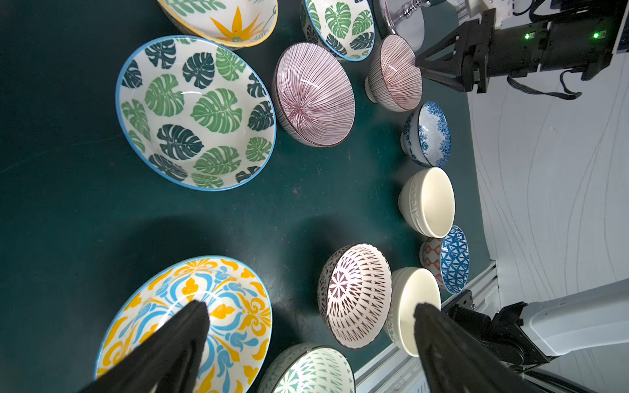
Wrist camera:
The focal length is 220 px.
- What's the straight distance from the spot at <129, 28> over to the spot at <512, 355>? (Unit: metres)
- 0.665 m
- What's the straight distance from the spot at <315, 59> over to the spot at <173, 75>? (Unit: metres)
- 0.150 m
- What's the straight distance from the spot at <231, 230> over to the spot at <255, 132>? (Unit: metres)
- 0.101 m
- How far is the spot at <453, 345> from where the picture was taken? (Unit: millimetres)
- 71 mm
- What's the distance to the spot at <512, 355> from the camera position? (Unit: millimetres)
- 370 mm
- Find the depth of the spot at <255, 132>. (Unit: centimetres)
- 22.4 cm
